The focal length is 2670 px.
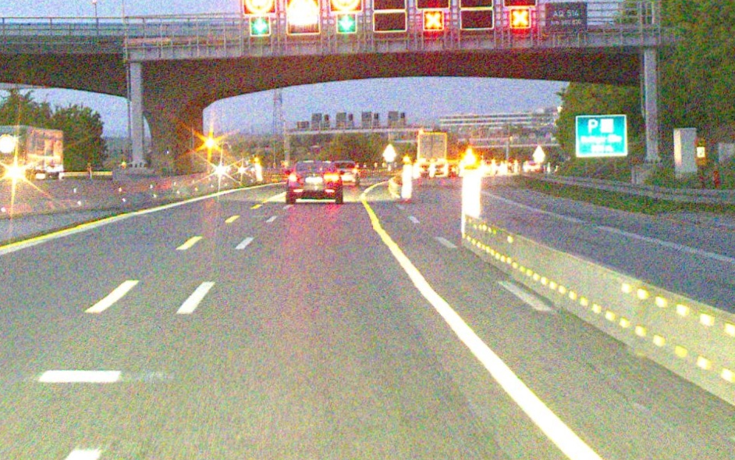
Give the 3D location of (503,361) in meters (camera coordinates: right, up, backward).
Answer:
(1.00, -0.95, -19.71)

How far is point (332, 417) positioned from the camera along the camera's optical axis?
15617 millimetres

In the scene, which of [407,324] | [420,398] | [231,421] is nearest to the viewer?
[231,421]

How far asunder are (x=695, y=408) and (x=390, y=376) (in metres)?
3.02

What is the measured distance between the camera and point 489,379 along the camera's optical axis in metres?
18.3

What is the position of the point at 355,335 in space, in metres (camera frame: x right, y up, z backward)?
(-0.11, -0.88, -22.57)

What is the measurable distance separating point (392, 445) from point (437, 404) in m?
2.41

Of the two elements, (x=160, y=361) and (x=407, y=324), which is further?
(x=407, y=324)

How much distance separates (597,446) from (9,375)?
18.9 ft

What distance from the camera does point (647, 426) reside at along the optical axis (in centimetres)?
1519

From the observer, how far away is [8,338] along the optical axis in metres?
22.2

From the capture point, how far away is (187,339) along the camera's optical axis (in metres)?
22.2

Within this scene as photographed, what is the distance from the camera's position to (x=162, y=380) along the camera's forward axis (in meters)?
18.1

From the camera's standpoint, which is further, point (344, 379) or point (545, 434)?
point (344, 379)

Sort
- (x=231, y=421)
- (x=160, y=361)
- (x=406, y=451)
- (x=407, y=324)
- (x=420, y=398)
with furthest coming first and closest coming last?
(x=407, y=324), (x=160, y=361), (x=420, y=398), (x=231, y=421), (x=406, y=451)

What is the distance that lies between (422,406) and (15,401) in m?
2.52

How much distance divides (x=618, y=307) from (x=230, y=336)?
3287mm

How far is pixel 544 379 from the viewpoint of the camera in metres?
18.1

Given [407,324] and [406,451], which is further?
[407,324]

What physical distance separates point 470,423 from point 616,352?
5.96 meters

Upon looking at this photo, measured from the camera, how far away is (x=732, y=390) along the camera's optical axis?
1665 cm

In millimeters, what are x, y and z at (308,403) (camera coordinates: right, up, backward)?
(-363, -1066, -16591)

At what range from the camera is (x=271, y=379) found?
18143 millimetres
